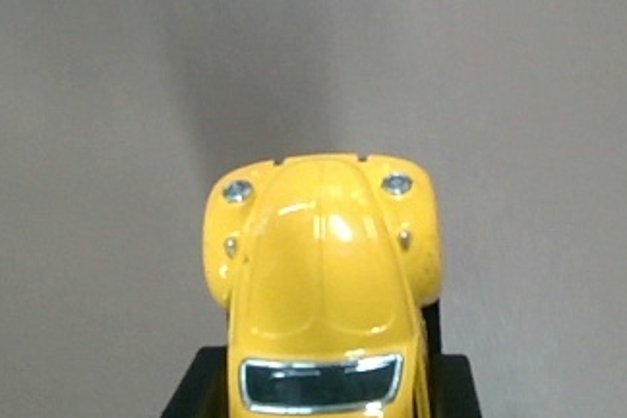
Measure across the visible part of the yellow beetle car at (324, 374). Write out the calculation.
Actual size ≈ 3.9 cm
Opposite edges: (227, 374), (426, 374)
Size in the image = 426 − 227 = 199 px
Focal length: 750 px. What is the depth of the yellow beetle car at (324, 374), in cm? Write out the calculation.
Depth = focal length × actual size / size in the image = 750 × 3.9 / 199 = 14.7 cm
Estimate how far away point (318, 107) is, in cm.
27.1
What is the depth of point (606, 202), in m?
0.282
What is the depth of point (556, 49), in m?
0.275
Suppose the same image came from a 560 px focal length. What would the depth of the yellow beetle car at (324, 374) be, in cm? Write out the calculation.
Depth = focal length × actual size / size in the image = 560 × 3.9 / 199 = 11.0 cm
